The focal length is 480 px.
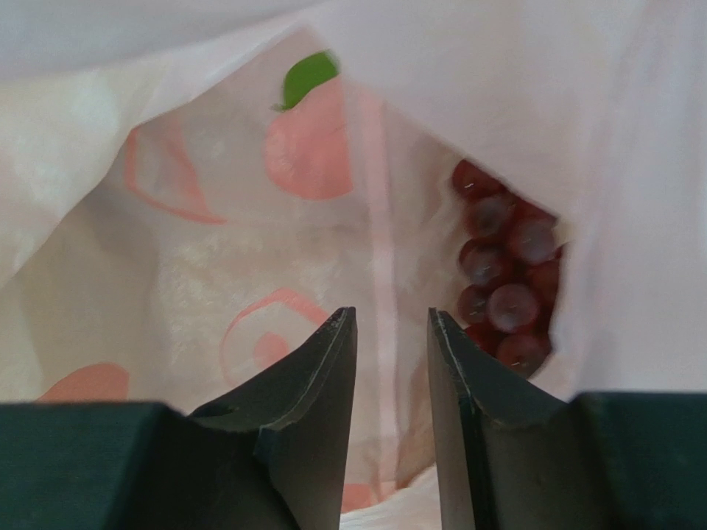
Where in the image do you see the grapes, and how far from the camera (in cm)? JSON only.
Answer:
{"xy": [506, 282], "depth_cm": 20.9}

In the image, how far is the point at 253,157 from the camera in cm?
21.8

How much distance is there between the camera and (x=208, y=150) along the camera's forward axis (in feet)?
0.705

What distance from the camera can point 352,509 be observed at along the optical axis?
0.844 feet

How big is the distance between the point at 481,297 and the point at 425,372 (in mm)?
55

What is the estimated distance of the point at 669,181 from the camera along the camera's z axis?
23.5cm

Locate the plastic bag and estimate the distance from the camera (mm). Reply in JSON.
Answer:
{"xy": [700, 199], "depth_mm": 237}

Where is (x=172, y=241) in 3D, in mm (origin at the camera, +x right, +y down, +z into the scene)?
(-82, -11, 223)

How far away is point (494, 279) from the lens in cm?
21.1

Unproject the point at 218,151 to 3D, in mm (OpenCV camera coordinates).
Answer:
(-59, -51, 215)

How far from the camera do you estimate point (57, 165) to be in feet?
0.637

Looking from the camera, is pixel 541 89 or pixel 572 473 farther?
pixel 541 89

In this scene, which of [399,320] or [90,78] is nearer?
[90,78]

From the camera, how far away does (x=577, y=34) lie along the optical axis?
0.216 metres

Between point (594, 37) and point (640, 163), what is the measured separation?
0.221 feet

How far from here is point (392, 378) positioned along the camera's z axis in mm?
244

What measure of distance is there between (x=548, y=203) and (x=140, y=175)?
7.18 inches

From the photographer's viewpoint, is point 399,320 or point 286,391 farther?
point 399,320

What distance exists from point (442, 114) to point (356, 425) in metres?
0.161
